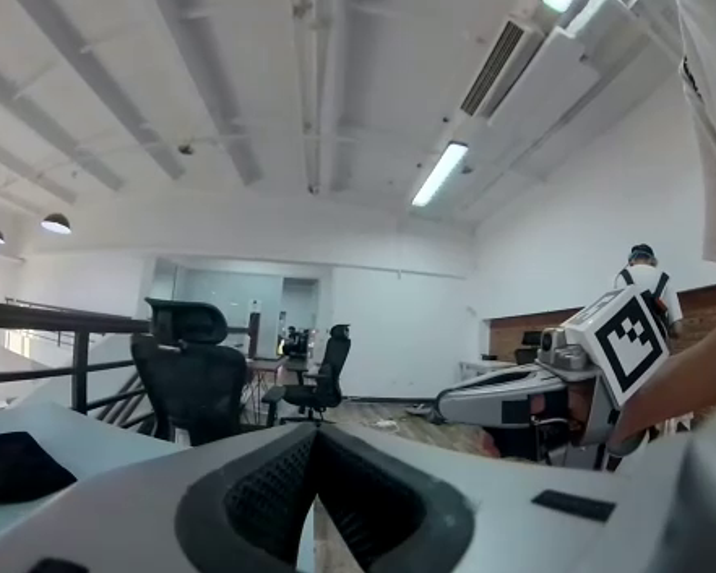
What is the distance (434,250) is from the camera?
431.0cm

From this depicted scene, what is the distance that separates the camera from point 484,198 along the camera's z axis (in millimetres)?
3783

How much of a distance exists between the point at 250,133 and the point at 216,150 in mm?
779

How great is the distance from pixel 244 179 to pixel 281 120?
4.629ft

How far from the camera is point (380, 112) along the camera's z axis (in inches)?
103.44

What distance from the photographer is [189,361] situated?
0.714m

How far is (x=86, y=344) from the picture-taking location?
0.628 metres

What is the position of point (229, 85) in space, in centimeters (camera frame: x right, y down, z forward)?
(-136.2, -237.7, 214.8)

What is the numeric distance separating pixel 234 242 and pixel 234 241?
0.030 m

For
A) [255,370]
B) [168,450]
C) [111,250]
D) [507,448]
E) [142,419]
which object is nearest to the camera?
[507,448]

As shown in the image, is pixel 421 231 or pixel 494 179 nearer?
pixel 494 179

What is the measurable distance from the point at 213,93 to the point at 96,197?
3866 millimetres

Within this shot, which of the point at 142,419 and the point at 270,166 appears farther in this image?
the point at 270,166

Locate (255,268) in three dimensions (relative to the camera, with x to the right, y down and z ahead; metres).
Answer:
(-2.200, -0.412, 4.989)

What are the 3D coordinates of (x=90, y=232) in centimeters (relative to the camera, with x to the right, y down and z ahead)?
(-528.6, -122.2, 313.7)

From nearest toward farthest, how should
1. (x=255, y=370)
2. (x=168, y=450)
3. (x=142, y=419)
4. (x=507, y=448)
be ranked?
(x=507, y=448) < (x=168, y=450) < (x=142, y=419) < (x=255, y=370)

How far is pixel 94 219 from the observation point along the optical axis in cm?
320.9

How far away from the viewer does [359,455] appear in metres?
0.076

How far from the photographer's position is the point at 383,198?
4351 mm

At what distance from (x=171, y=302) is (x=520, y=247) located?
162.53 inches

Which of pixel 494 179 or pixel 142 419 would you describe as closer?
pixel 142 419

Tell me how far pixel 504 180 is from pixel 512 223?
26.36 inches

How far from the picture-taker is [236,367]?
2.456 feet
